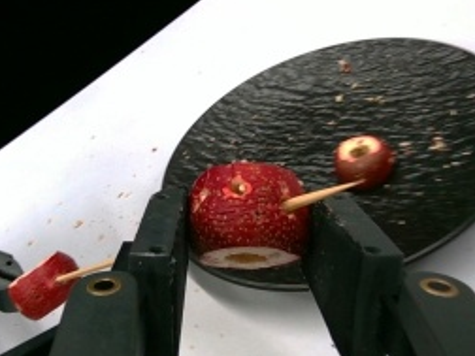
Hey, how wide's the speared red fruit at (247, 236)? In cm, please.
Roughly 2.6 cm.

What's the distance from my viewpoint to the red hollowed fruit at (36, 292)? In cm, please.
Roughly 17.1 cm.

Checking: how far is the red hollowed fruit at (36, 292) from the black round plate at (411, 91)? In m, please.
Roughly 0.236 m.

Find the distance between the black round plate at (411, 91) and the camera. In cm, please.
Roughly 25.2 cm.

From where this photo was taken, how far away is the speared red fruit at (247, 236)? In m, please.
Roughly 0.087 m.

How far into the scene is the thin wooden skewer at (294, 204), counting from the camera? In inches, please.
Roughly 3.5 in.

